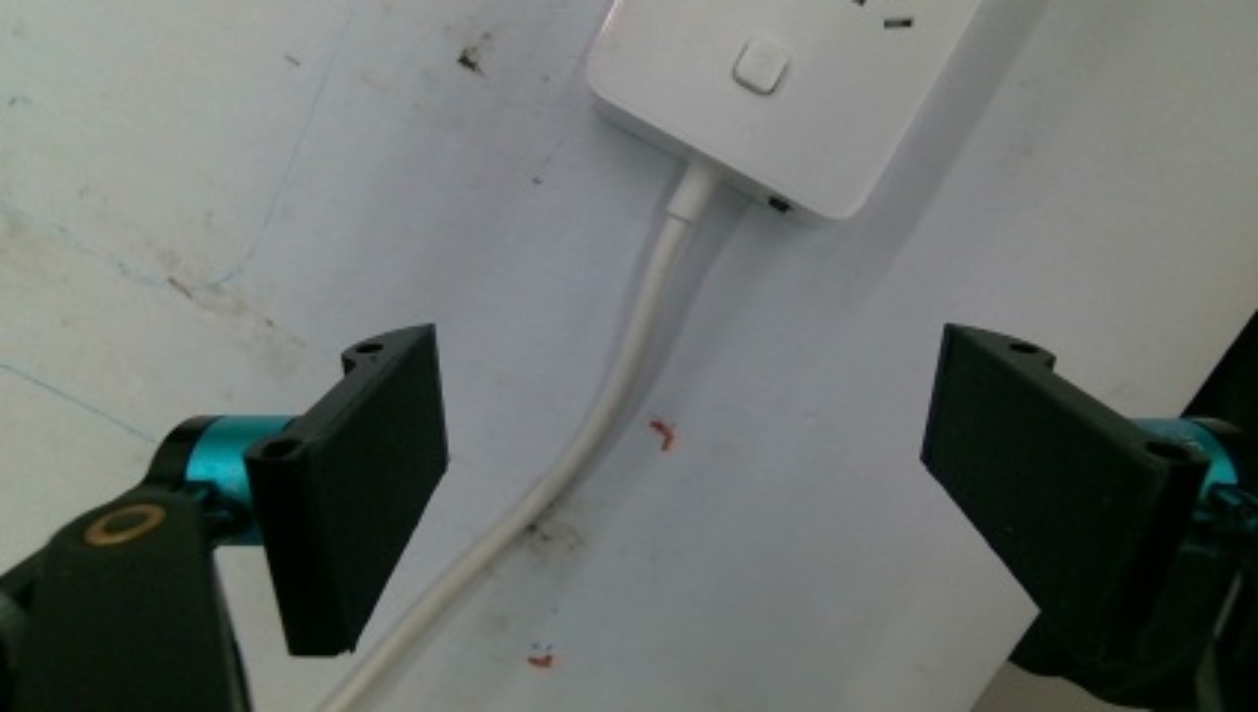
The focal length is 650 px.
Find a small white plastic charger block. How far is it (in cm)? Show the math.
Position in the image: (769, 84)
Opposite edges: (606, 111), (918, 111)
Span in the image = 918 - 606 = 312 px
Physical span ≈ 8.4 cm
Distance from the camera = focal length · physical span / span in the image = 650 · 8.4 / 312 = 17.5 cm
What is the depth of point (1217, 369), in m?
0.21
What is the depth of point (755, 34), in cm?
17.1
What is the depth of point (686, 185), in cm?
18.9
